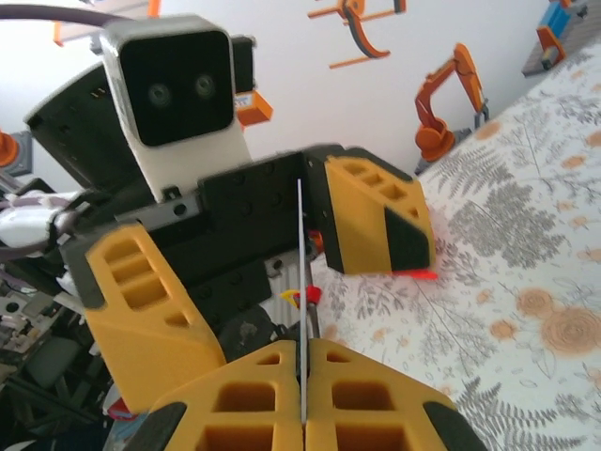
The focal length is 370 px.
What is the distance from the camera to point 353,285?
22.08 inches

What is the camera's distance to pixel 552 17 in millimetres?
607

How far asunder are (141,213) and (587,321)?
34.6 cm

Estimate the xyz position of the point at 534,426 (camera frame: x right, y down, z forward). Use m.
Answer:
(0.177, 0.153, 0.279)

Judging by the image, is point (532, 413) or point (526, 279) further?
point (526, 279)

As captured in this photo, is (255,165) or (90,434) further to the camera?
(90,434)

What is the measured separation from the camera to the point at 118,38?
124 millimetres

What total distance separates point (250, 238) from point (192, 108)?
2.52 inches

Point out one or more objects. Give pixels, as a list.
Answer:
- wall (506, 101)

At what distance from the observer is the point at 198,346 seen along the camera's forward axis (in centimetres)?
9.2

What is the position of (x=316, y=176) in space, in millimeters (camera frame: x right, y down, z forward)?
(7, -23, 178)

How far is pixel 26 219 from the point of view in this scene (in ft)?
1.12

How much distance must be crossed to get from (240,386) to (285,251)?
124 millimetres

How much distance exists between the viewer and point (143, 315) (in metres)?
0.10

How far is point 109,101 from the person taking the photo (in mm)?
197

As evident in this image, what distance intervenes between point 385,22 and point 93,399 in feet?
10.76

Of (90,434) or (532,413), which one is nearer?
(532,413)

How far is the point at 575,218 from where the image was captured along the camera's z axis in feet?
1.22
